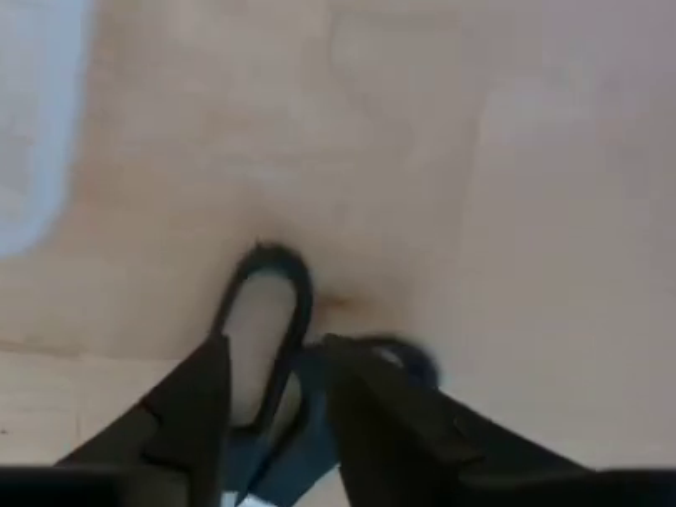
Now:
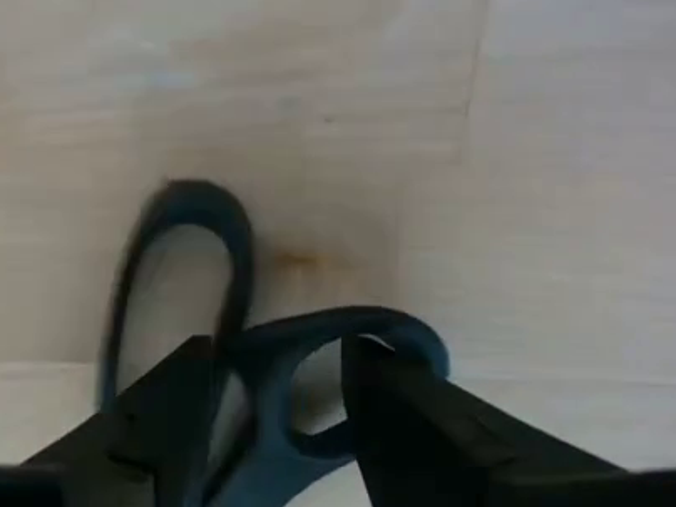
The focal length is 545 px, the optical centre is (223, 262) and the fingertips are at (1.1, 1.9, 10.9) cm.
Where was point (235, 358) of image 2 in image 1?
[293, 366]
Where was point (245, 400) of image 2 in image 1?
[300, 395]
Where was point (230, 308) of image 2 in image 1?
[292, 331]
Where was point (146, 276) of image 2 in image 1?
[239, 305]
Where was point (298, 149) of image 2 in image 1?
[347, 228]
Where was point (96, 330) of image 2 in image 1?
[199, 339]
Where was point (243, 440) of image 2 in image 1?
[293, 426]
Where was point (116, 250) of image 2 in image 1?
[219, 285]
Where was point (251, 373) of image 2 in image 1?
[308, 374]
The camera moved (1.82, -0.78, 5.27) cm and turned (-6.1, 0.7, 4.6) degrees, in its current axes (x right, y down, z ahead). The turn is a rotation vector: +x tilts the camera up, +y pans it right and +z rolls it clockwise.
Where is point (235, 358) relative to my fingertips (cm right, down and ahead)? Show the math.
In image 1: (293, 366)
Lens distortion: small
Corrected for the turn = (293, 366) rotated by (6.1, -0.7, -4.6) degrees = (291, 301)
Shift in y = 301 - 358 = -57 px
Pixels from centre = 301 - 262 = 39 px
Depth = (focal length * move down - pixels from centre * move ahead) / shift = (545 * (-0.78) - 39 * 5.27) / (-57) = (-425.1 - 205.53) / (-57) = -630.63 / (-57) = 11.1 cm
Right of the camera = (x - centre x) * depth / focal length = (235 - 223) * 11.1 / 545 = 0.2 cm
Down from the camera = (y - centre y) * depth / focal length = (358 - 262) * 11.1 / 545 = 2.0 cm
From the fingertips = (right, down, depth) - fingertips = (0.2, 2.0, 11.1) - (1.1, 1.9, 10.9) = (-0.9, 0.1, 0.2) cm
Would closing now pinch that exact spot? yes
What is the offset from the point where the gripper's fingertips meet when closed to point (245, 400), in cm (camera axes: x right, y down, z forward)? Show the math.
In image 1: (300, 395)
Lens distortion: small
Corrected for the turn = (300, 395) rotated by (6.1, -0.7, -4.6) degrees = (300, 329)
Shift in y = 329 - 400 = -71 px
Pixels from centre = 329 - 262 = 67 px
Depth = (focal length * move down - pixels from centre * move ahead) / shift = (545 * (-0.78) - 67 * 5.27) / (-71) = (-425.1 - 353.09) / (-71) = -778.19 / (-71) = 11.0 cm
Right of the camera = (x - centre x) * depth / focal length = (245 - 223) * 11.0 / 545 = 0.4 cm
Down from the camera = (y - centre y) * depth / focal length = (400 - 262) * 11.0 / 545 = 2.8 cm
From the fingertips = (right, down, depth) - fingertips = (0.4, 2.8, 11.0) - (1.1, 1.9, 10.9) = (-0.7, 0.9, 0.1) cm
Would closing now pinch that exact spot? yes
